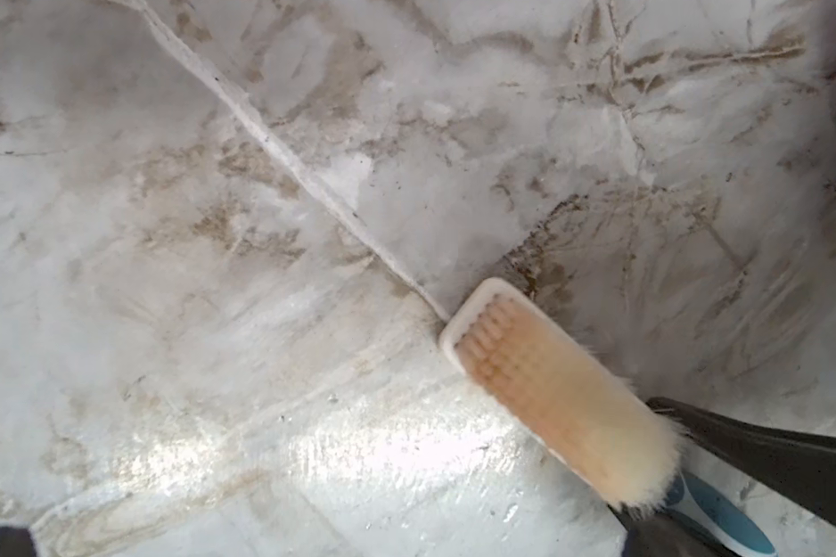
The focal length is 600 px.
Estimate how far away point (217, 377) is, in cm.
20.5
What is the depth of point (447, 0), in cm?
20.6
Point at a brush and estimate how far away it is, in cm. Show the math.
Position in the image: (572, 403)
Edge pixels: (536, 434), (597, 361)
Size in pixels = sqrt((597 - 536)**2 + (434 - 361)**2) = 95 px
Actual size ~ 3.1 cm
Distance = focal length * actual size / size in pixels = 600 * 3.1 / 95 = 19.6 cm
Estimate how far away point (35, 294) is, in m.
0.191
